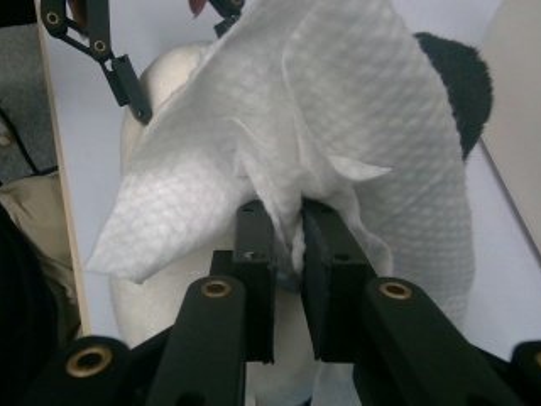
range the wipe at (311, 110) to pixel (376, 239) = 39 mm
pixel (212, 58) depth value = 95 mm
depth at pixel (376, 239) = 103 mm
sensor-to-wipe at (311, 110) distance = 94 mm
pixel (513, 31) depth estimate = 253 mm
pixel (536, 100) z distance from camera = 240 mm
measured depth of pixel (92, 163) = 307 mm
